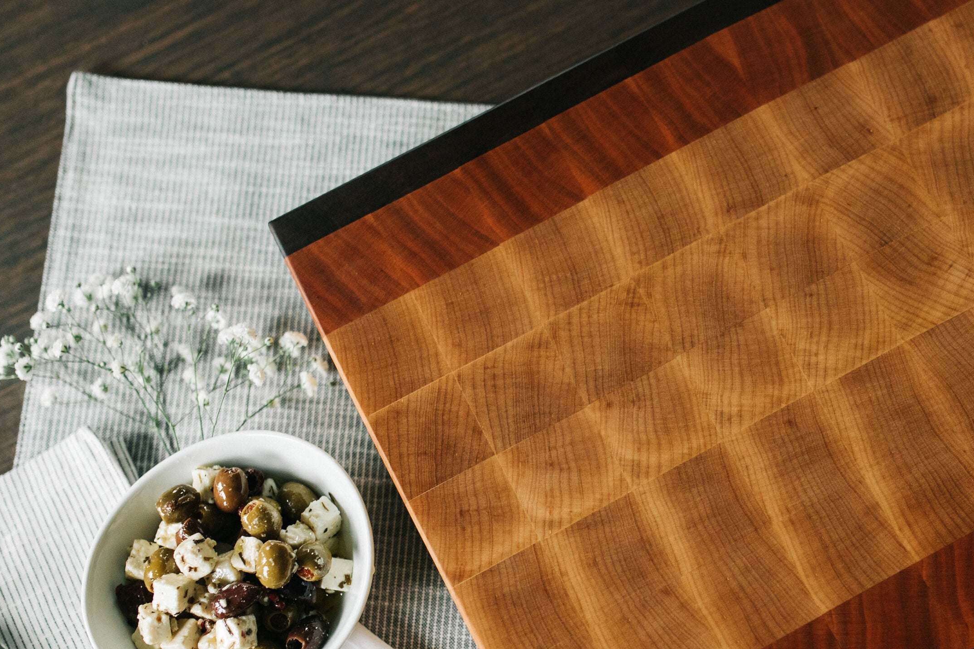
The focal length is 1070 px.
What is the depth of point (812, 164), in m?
0.427
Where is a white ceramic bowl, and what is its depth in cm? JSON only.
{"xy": [146, 523], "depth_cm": 43.0}
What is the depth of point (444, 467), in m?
0.406
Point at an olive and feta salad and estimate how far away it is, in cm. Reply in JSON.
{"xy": [236, 576], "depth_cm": 40.8}
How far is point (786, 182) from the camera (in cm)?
42.6
